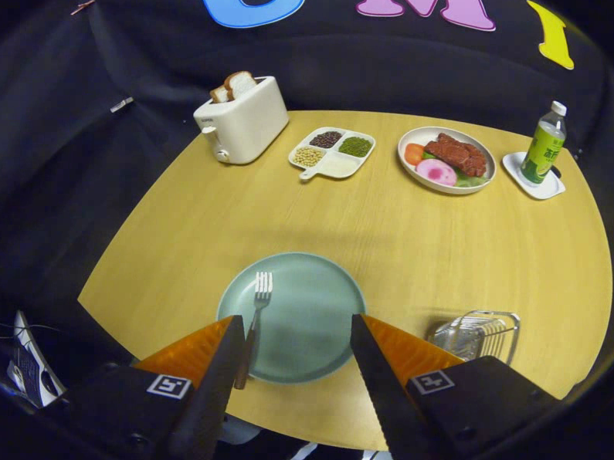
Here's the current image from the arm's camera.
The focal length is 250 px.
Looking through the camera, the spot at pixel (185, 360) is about 8.9 cm away.
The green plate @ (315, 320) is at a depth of 30.9 cm.
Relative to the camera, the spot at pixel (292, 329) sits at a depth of 30.8 cm.
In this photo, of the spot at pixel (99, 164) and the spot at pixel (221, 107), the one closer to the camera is the spot at pixel (221, 107).
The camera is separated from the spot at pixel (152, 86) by 66.2 cm.
